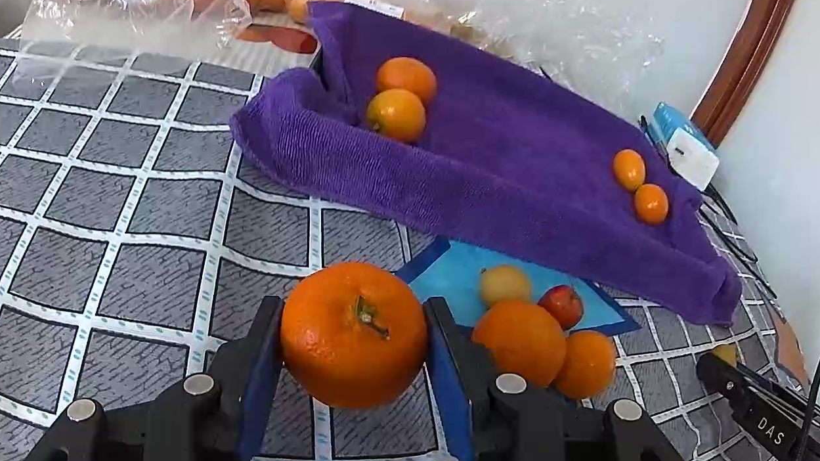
If the robot picked up the orange at [354, 324] and carried it over to the grey checked cloth at [37, 247], would it move up or down in the image?
A) down
B) up
Answer: B) up
Is the orange at [354, 324] less than 0.02 meters in width?
A) No
B) Yes
Answer: A) No
Tell me whether the orange at [354, 324] is left or right of the grey checked cloth at [37, 247] in the image.
A) right
B) left
Answer: A) right
